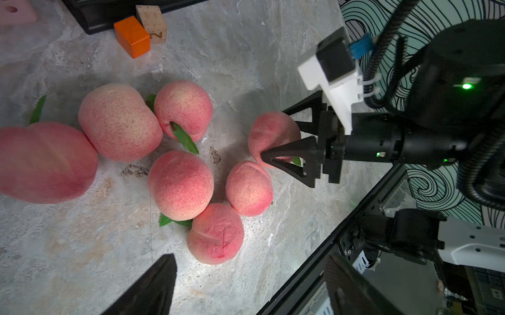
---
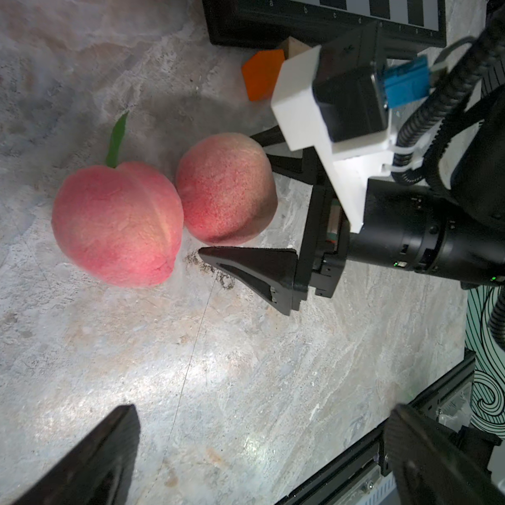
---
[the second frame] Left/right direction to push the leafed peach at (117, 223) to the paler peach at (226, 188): right.
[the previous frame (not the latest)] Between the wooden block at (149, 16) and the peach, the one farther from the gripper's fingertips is the wooden block.
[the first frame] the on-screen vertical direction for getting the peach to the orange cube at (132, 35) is up
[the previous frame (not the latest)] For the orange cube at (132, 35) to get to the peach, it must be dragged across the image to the right.
